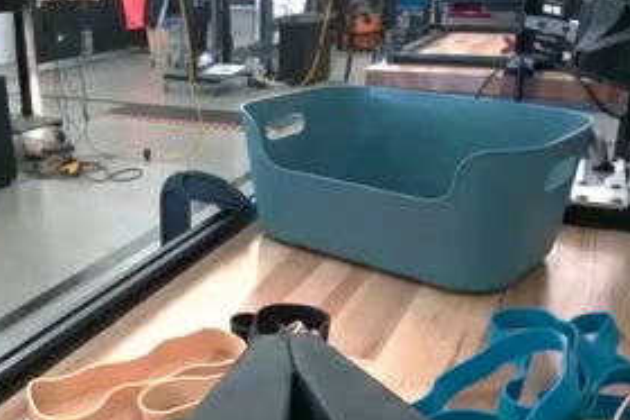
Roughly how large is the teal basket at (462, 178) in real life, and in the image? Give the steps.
Real span ≈ 25.4 cm
Opposite edges: (252, 167), (564, 206)
Apparent span = √((564 - 252)² + (206 - 167)²) = 314 px
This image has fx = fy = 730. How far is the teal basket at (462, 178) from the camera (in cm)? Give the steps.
Distance from the camera = focal length × real span / apparent span = 730 × 25.4 / 314 = 59.1 cm
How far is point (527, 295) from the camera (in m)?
0.56
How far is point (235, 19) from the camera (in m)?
5.40
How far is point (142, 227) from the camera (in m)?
3.33
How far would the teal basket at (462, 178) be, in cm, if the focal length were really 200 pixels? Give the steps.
Distance from the camera = focal length × real span / apparent span = 200 × 25.4 / 314 = 16.2 cm
